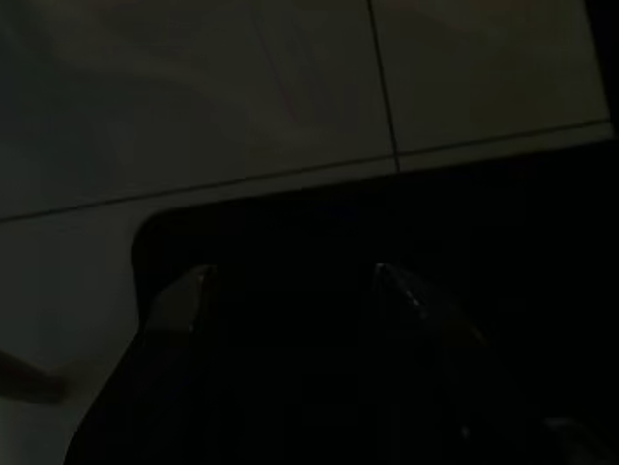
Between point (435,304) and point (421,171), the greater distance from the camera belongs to point (421,171).
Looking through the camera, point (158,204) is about 62.7 centimetres away.
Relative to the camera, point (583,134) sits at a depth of 59.0 centimetres.
